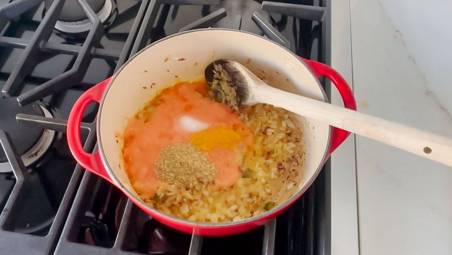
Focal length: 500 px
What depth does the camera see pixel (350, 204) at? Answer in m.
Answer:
About 0.514 m.
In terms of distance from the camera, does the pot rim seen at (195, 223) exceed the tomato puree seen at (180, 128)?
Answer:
No.
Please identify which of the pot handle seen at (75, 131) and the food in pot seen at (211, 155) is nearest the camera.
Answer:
The pot handle.
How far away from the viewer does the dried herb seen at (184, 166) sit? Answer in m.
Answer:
About 0.577 m.
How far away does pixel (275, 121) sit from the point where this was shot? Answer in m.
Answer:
About 0.618 m.
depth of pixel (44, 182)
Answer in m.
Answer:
About 0.546 m.
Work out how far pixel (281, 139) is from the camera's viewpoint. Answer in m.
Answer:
About 0.607 m.
